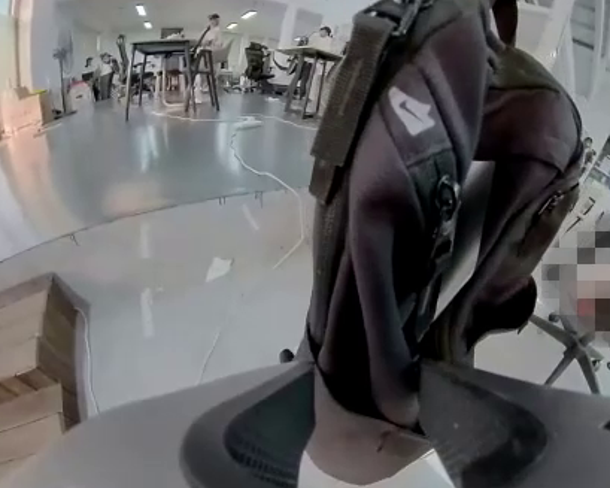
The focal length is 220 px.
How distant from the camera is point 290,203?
944 mm

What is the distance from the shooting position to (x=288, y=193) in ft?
3.013

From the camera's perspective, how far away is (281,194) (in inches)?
35.68

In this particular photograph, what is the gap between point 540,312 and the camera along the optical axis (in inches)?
32.40

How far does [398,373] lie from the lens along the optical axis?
82 mm

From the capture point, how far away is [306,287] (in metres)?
0.880

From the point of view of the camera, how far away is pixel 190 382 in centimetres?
57.8
